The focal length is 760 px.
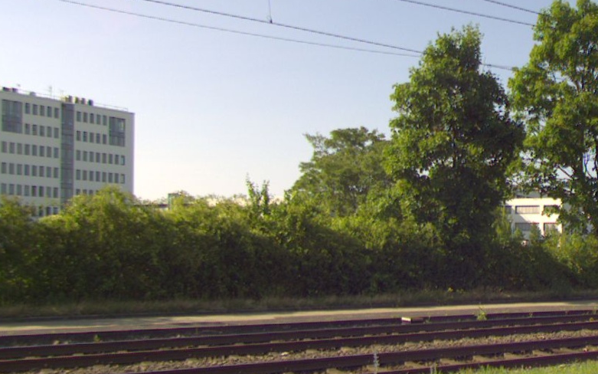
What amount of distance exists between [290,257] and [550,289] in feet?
34.4

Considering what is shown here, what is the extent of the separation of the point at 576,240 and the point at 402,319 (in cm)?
1610

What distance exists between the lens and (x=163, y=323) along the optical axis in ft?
57.2

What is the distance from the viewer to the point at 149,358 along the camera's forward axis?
1193 cm

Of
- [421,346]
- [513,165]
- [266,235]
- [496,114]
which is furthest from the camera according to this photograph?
[513,165]

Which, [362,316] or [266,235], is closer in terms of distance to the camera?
[362,316]

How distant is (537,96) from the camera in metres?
29.3

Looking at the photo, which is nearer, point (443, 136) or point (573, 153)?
point (443, 136)

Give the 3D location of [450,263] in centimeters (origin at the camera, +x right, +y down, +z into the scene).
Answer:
(527, 254, 2612)

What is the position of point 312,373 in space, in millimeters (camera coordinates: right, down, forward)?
(185, 2516, 10667)

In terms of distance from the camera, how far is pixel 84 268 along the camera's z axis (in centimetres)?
2101

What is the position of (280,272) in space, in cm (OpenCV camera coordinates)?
(-52, 247, 2322)

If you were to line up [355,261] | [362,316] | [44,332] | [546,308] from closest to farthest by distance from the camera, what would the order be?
[44,332]
[362,316]
[546,308]
[355,261]

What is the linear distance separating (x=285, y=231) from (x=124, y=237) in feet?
15.6

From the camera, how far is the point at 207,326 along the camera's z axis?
16.3 metres

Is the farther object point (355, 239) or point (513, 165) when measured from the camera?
point (513, 165)

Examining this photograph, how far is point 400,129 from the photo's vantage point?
27.7 meters

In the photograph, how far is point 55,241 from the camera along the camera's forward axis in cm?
2077

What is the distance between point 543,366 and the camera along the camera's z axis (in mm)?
9505

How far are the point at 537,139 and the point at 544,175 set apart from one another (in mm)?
2527

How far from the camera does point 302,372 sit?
423 inches

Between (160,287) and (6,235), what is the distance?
154 inches

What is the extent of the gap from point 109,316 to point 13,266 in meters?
2.65
